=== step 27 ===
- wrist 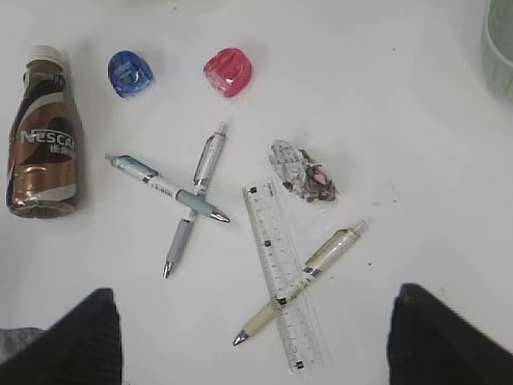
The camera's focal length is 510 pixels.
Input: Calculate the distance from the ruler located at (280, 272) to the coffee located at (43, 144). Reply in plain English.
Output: That's roughly 24.1 centimetres.
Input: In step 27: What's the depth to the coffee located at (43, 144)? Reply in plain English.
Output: It's 46.0 centimetres away.
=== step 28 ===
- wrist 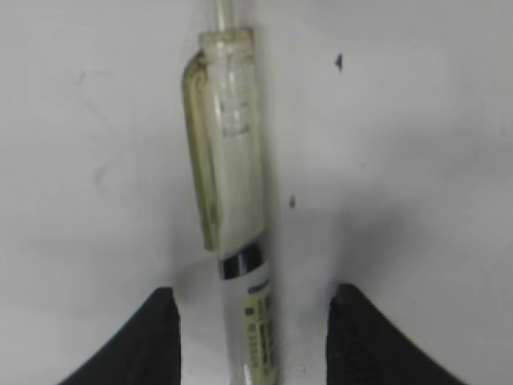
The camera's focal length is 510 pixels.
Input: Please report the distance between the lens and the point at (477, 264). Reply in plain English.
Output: That's 11.4 centimetres.
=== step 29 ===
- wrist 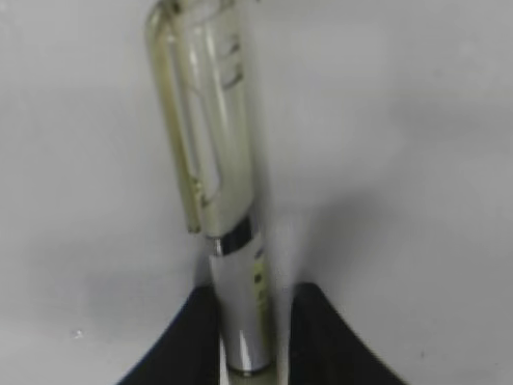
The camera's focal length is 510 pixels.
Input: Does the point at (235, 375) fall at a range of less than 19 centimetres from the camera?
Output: yes
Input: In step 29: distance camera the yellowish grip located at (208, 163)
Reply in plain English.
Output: The yellowish grip located at (208, 163) sits about 10.0 centimetres away.
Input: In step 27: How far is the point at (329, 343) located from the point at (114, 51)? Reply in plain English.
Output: Looks like 34.9 centimetres.
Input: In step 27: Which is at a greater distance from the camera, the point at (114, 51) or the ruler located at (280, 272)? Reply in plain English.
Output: The point at (114, 51) is more distant.
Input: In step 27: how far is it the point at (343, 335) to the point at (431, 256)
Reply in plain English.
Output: Best guess: 9.5 centimetres.
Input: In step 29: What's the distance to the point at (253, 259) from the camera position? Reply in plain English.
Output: The camera is 10.9 centimetres from the point at (253, 259).
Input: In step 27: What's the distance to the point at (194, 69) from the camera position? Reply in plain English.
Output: Around 48.9 centimetres.
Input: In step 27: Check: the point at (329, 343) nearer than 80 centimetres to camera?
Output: yes
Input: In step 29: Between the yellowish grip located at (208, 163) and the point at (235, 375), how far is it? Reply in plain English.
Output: approx 5.6 centimetres
